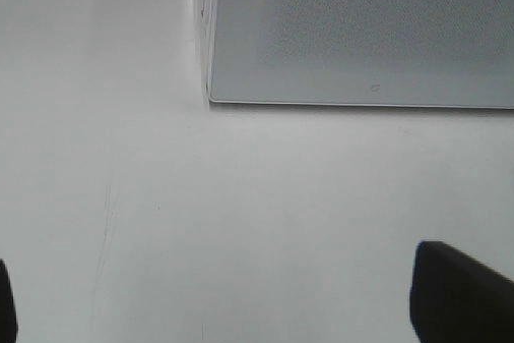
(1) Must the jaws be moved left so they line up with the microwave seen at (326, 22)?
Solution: Nope.
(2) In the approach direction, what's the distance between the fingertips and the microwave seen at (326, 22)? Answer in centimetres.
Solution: 39.2 cm.
